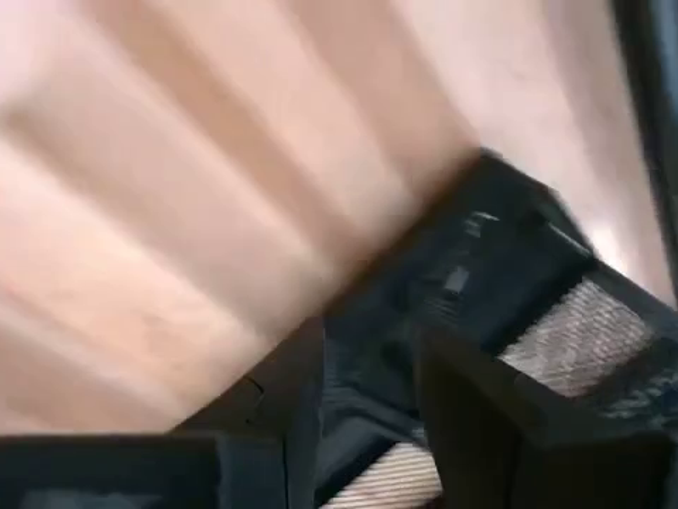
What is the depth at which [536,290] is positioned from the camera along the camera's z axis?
21.3 cm

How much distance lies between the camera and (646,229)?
0.236m

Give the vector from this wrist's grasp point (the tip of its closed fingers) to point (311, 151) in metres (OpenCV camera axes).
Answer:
(-0.018, -0.053, 0.045)

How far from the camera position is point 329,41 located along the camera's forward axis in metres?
0.138

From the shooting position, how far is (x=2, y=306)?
0.148m

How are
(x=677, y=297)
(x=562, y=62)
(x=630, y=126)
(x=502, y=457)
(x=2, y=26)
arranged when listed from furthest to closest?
(x=677, y=297)
(x=630, y=126)
(x=562, y=62)
(x=2, y=26)
(x=502, y=457)

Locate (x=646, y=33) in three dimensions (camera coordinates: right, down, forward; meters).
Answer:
(0.105, -0.076, 0.157)

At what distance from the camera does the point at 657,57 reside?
16.3 centimetres

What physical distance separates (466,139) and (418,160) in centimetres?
2.0

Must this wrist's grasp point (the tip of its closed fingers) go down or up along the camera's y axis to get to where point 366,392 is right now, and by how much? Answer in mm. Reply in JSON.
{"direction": "down", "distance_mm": 44}

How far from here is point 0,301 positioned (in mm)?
147

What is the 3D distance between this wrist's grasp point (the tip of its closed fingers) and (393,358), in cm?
10.3

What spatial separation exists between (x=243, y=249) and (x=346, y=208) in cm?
4.1

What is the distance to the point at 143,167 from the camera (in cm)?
13.9

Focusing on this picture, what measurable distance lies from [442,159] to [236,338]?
0.108 m

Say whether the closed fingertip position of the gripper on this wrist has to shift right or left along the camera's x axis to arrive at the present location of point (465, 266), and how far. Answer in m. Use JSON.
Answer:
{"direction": "right", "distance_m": 0.043}

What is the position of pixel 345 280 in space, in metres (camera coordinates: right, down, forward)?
(0.003, 0.011, 0.189)

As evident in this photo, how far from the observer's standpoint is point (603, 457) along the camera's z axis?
0.044 meters

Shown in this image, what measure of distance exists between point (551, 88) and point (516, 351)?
131 millimetres

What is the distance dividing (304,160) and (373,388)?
0.365 ft

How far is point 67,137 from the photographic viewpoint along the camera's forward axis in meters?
0.128

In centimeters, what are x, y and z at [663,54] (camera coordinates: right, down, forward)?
(11.4, -7.0, 16.1)

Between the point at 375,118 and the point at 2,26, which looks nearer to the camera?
the point at 2,26

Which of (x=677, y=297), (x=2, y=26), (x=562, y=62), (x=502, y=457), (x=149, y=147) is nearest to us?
(x=502, y=457)

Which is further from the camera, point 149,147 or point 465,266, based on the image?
point 465,266

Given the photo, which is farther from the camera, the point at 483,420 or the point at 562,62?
the point at 562,62

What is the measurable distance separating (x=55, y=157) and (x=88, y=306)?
0.178 ft
